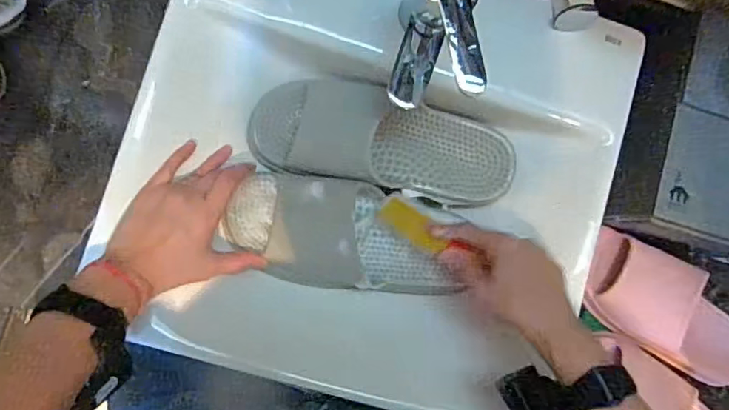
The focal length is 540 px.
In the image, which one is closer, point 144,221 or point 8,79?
point 144,221

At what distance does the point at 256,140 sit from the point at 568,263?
329 millimetres

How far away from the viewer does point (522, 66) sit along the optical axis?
1.795 feet

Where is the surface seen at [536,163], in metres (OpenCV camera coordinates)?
(0.174, -0.042, 0.555)

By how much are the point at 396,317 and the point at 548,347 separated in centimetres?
19.7

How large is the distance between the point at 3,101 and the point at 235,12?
0.930 feet

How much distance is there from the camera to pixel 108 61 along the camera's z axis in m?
0.599

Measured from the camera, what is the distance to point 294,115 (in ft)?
1.755

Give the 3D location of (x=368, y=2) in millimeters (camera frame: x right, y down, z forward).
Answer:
(4, -197, 519)

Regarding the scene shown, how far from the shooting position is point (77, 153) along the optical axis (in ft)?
1.915

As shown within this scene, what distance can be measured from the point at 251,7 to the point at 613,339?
0.530 metres

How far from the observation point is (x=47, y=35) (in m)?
0.581

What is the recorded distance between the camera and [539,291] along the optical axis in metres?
0.437

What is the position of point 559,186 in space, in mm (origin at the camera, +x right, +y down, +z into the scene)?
(195, -18, 547)

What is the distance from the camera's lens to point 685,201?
0.548 meters

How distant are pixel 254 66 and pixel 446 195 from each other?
9.12 inches

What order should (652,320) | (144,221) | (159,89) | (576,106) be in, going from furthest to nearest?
(652,320)
(576,106)
(159,89)
(144,221)

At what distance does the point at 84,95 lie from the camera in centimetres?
59.0

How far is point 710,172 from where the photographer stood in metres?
0.547

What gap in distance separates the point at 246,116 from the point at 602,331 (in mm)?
468

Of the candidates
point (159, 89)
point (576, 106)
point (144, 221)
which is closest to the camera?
point (144, 221)

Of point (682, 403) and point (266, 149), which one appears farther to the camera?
point (682, 403)

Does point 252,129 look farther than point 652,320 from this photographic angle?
No
